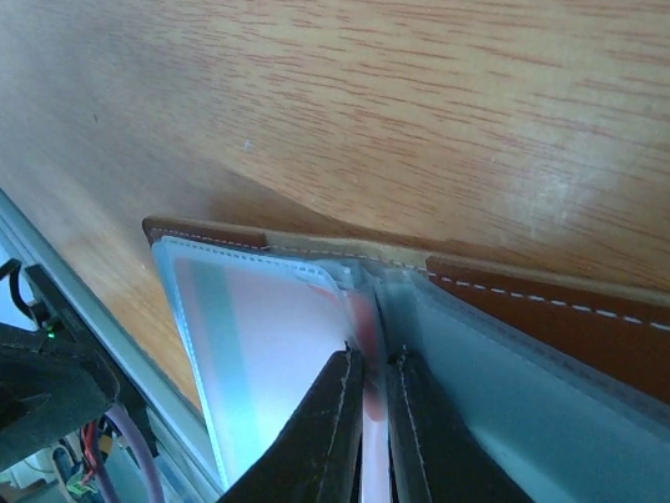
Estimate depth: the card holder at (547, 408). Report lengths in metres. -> Approx. 0.073 m.
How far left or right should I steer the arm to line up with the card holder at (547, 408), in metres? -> 0.026 m to the right.
